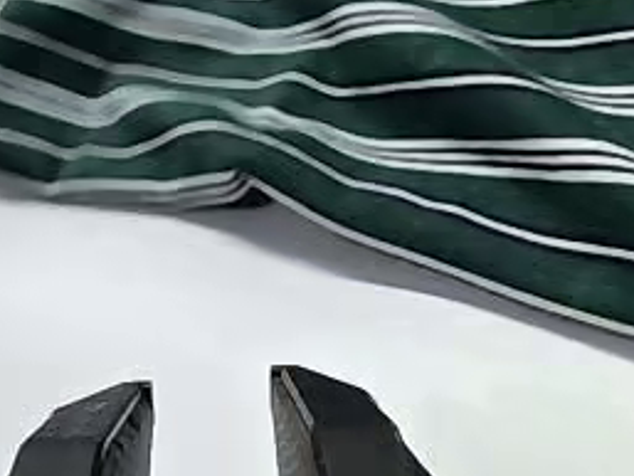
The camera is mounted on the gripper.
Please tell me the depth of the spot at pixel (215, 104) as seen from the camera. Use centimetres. Roughly 27.2 cm.
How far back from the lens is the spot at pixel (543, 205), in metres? Roughly 0.216 m.
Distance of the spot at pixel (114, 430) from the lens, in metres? Roughly 0.075 m.
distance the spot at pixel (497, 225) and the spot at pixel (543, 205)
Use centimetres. Roughly 1.2 cm.
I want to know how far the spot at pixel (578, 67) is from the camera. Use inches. Roughly 10.1 in.
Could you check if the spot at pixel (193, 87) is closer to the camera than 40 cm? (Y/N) Y.
